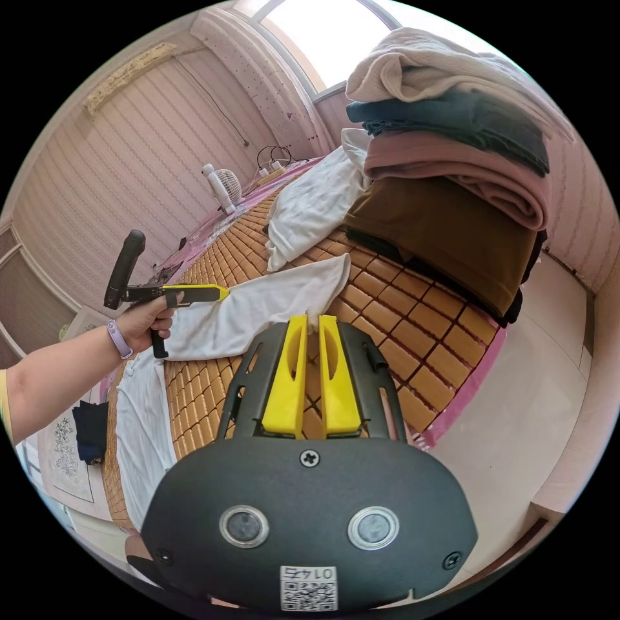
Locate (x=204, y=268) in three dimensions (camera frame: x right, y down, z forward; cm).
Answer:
(-34.5, -15.4, 53.6)

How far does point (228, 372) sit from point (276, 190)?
778 millimetres

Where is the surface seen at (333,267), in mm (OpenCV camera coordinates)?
(30, -55, 206)

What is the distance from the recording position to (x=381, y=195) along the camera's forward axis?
173 millimetres

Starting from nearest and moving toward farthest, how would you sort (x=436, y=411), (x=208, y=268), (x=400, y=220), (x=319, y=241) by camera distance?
(x=436, y=411)
(x=400, y=220)
(x=319, y=241)
(x=208, y=268)

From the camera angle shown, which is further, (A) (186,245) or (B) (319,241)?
(A) (186,245)

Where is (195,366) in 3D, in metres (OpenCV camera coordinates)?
(-0.190, 0.087, 0.265)

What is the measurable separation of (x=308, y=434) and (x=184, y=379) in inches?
9.97

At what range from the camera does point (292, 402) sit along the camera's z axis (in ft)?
0.218

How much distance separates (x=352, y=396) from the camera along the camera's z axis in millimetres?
68

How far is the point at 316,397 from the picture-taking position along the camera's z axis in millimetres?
155

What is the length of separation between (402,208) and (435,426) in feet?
0.648

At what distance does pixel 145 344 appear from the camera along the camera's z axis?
224 mm

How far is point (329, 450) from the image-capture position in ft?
0.149

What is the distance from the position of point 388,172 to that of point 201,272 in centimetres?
57.8

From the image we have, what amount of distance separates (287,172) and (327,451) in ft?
3.697

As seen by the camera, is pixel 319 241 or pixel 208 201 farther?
pixel 208 201

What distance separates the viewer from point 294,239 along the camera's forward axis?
0.261m

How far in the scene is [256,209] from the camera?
2.020 feet

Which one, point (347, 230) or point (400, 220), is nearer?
point (400, 220)

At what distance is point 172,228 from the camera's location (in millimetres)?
1317

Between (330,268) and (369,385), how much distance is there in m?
0.162

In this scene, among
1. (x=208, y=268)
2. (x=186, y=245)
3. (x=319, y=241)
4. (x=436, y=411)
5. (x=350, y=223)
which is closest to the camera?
(x=436, y=411)
